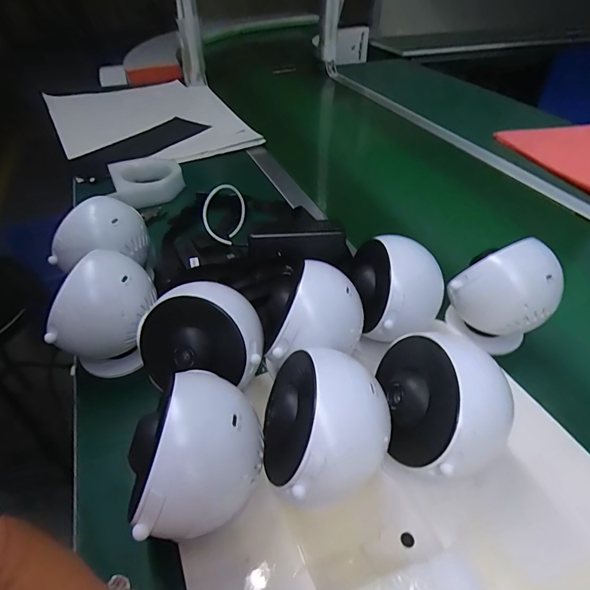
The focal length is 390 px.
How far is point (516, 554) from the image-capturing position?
293 mm

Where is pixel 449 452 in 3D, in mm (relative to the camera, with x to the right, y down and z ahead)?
(103, 105, 262)

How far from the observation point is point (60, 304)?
0.346m

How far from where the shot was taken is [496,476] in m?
0.328

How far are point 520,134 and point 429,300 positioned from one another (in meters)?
0.749

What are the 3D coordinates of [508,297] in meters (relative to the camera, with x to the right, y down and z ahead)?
(0.209, 0.002, 0.386)

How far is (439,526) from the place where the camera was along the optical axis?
1.002 ft

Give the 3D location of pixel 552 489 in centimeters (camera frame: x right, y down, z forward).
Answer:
(21.3, 16.0, 32.4)

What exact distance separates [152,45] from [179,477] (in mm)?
1745

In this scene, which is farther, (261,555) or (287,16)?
(287,16)

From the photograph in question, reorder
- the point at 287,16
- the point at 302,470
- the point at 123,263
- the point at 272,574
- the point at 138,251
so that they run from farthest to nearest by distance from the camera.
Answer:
the point at 287,16, the point at 138,251, the point at 123,263, the point at 272,574, the point at 302,470

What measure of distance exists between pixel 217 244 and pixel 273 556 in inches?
13.98

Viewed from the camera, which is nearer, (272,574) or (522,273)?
(272,574)

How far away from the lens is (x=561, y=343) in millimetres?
1128

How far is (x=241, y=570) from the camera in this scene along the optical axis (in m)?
0.288

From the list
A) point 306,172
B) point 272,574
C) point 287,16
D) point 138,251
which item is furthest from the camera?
point 287,16

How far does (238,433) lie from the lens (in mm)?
258

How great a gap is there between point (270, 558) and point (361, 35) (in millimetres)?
2006

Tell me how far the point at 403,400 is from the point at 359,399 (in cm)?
4.9

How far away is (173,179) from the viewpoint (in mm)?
719

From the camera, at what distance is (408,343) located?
319 millimetres

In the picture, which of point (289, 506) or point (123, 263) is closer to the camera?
point (289, 506)

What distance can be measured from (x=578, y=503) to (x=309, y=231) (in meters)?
0.380
